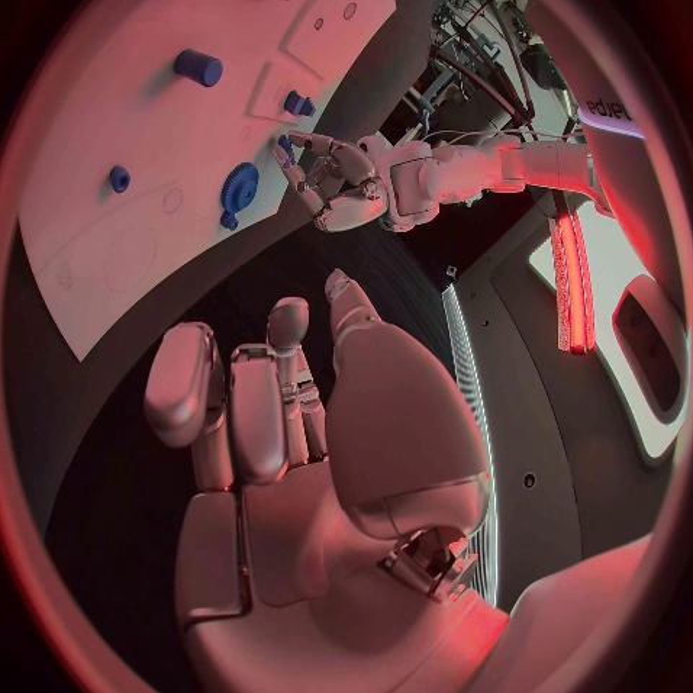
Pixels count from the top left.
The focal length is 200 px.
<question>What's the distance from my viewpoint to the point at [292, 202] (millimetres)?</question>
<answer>429 mm, roughly.</answer>
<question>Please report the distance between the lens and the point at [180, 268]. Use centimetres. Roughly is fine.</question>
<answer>I'd estimate 21 cm.</answer>
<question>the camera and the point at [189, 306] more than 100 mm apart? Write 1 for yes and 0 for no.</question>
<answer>1</answer>
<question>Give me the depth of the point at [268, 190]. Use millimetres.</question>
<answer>Somewhere near 294 mm.</answer>
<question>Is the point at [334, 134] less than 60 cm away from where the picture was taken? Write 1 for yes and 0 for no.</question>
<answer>1</answer>
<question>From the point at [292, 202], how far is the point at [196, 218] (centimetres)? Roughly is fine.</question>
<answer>The distance is about 30 cm.</answer>
